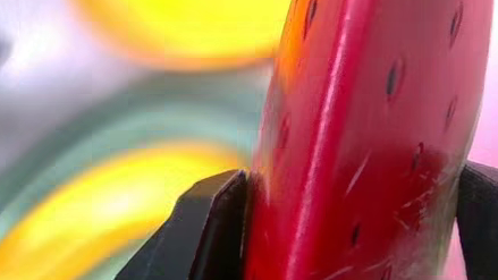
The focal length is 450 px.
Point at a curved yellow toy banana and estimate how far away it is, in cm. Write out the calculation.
Location: (109, 208)
Edges: (42, 202), (91, 266)
Apparent span = sqrt((91 - 42)^2 + (266 - 202)^2) = 81 px
Actual span: about 3.6 cm
Depth = focal length * actual span / apparent span = 450 * 3.6 / 81 = 20.0 cm
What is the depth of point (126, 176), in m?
0.192
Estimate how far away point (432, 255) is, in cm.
9.7
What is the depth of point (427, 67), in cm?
7.1
